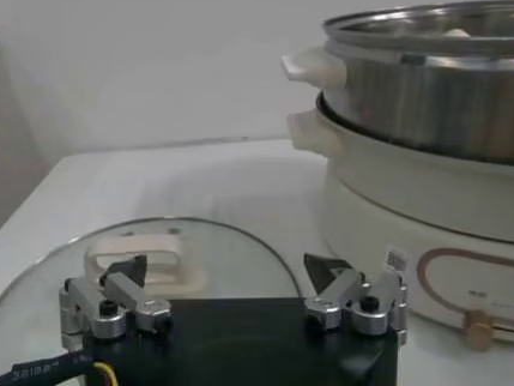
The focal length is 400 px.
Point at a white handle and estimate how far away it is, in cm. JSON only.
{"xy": [313, 66], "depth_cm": 31.4}
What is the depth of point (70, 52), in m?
0.660
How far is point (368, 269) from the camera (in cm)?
33.7
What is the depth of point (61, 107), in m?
0.699
